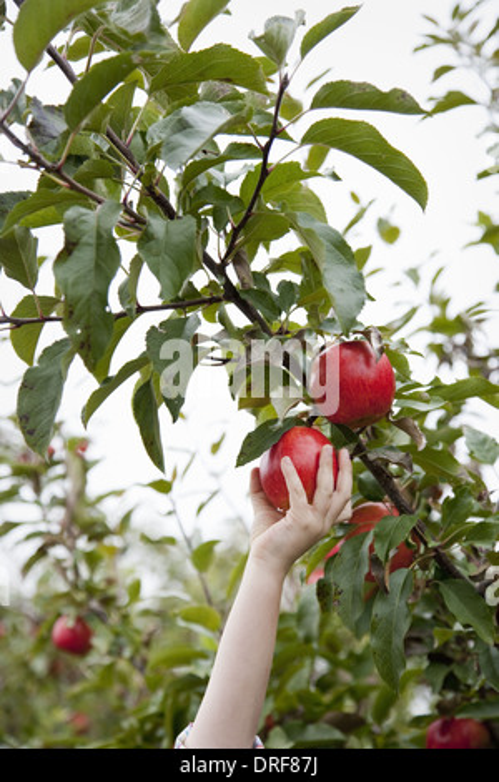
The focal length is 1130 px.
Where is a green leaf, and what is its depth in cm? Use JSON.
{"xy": [88, 278], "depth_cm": 93.0}
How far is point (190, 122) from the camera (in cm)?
97.6
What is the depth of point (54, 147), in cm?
101.9
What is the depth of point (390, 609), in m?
1.161
